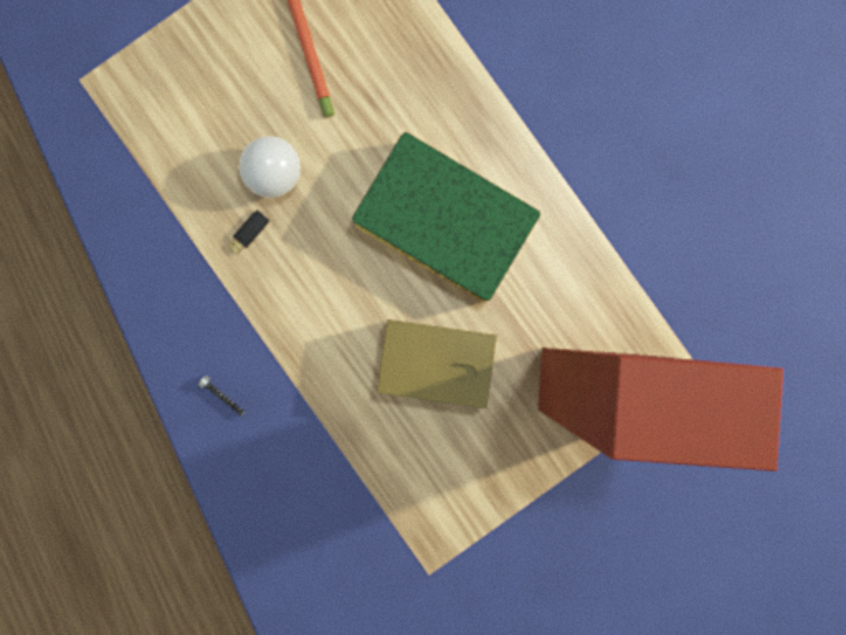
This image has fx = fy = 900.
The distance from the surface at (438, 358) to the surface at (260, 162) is 0.168 metres.
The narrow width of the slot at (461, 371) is 0.010 metres.
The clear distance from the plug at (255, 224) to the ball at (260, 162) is 0.012 metres.
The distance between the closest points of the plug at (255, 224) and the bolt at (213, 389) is 0.084 metres.
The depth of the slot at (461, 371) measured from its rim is 0.004 metres.
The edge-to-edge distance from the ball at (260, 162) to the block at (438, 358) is 0.107 metres.
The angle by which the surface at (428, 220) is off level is 0 deg.
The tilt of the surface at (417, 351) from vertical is 90 deg.
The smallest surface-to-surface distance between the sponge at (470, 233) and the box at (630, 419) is 0.048 metres.
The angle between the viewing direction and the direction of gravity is 1 deg.
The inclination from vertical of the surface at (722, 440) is 90 deg.
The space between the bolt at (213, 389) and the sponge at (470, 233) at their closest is 0.142 metres.
